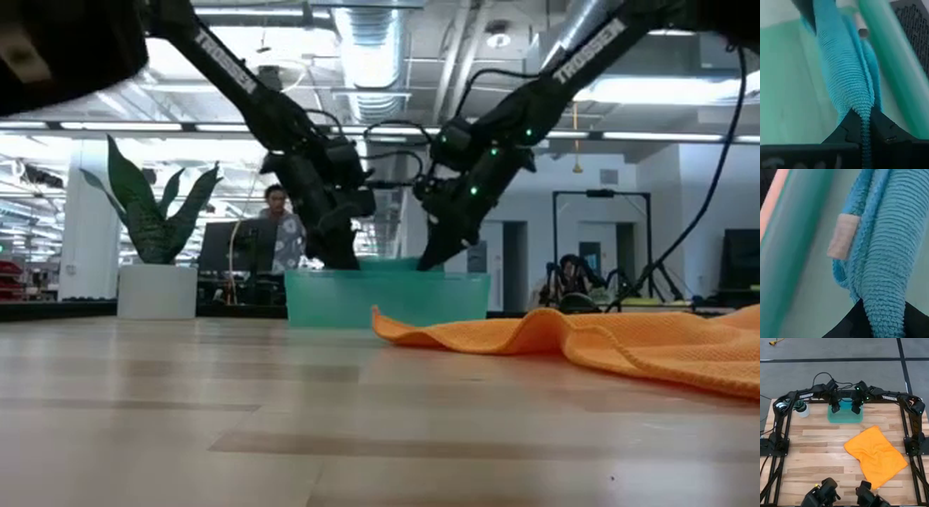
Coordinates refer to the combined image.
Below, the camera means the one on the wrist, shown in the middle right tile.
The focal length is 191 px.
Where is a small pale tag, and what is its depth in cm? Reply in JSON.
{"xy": [840, 235], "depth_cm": 10.7}
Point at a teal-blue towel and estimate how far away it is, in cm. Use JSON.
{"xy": [886, 237], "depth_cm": 8.8}
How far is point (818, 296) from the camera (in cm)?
15.6
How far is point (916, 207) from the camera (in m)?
0.090
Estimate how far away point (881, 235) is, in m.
0.088
